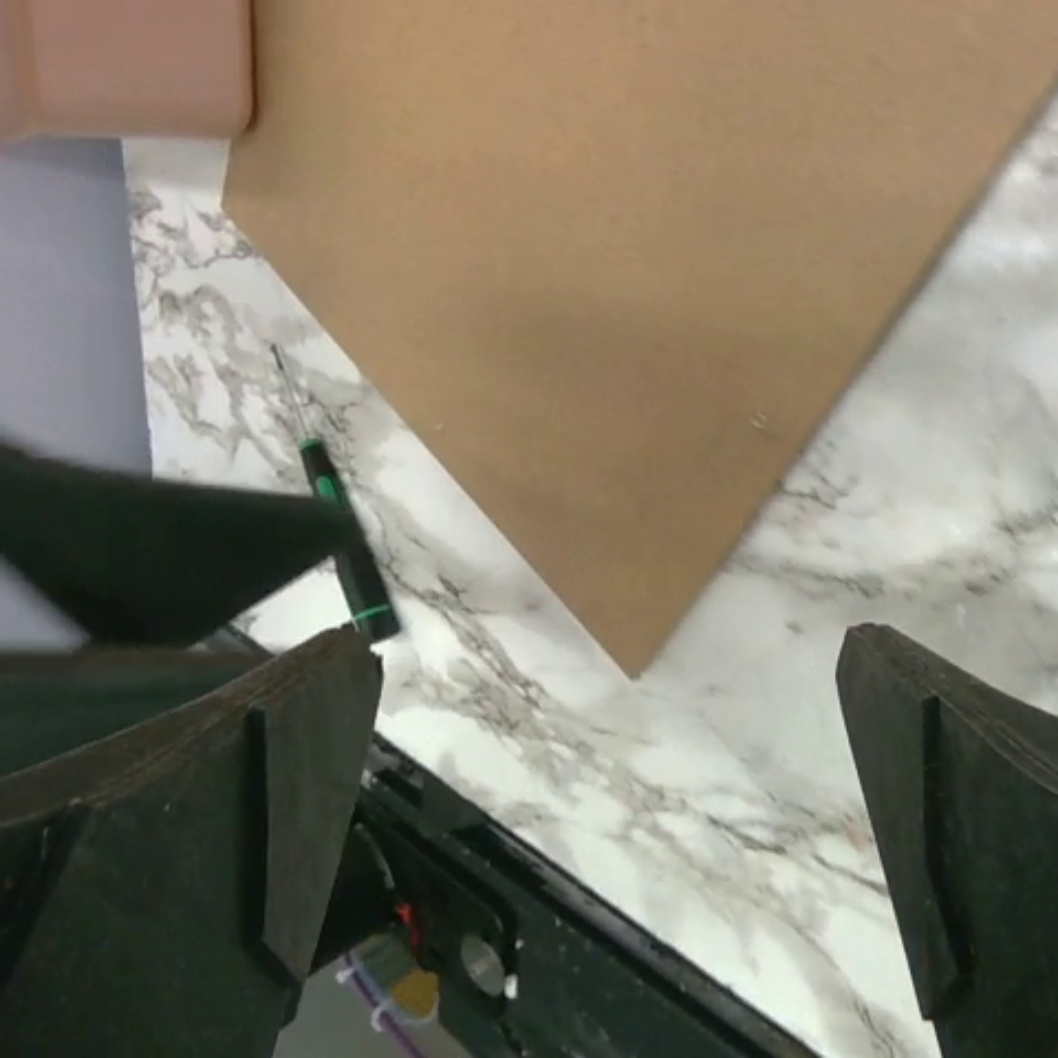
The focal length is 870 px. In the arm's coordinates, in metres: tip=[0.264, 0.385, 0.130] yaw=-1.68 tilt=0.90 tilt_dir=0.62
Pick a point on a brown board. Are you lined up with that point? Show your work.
Brown board: at (609, 236)
Where the gripper would land, going straight down: (889, 526)
Offset right in the picture ≈ -0.091 m
Offset up in the picture ≈ 0.080 m
Picture right, in the arm's axes = (cos(yaw), sin(yaw)) = (cos(-1.68), sin(-1.68)) = (-0.109, -0.994)
Picture up, in the arm's axes = (-sin(yaw), cos(yaw)) = (0.994, -0.109)
Move = offset right × picture right + offset up × picture up = -0.091 × (-0.109, -0.994) + 0.080 × (0.994, -0.109) = (0.089, 0.082) m
New position = tip + move = (0.264, 0.385) + (0.089, 0.082) = (0.353, 0.467) m
Distance to move = √(0.089² + 0.082²) = 0.121 m
Lined up (within 0.02 m)? 0.121 ≥ 0.02, so no
